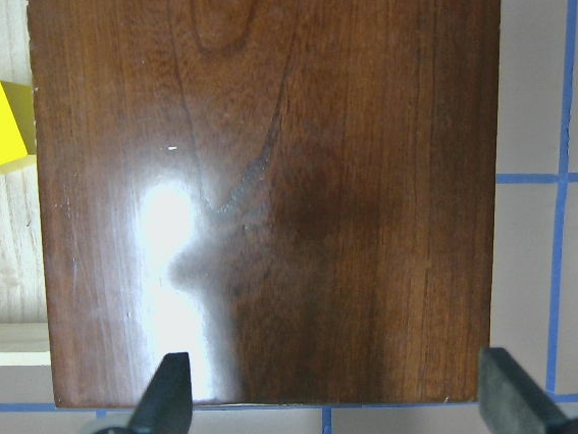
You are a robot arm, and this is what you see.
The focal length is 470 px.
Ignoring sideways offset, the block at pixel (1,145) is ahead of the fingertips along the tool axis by 14.7cm.
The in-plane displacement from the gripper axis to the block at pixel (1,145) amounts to 20.1cm left and 7.0cm up.
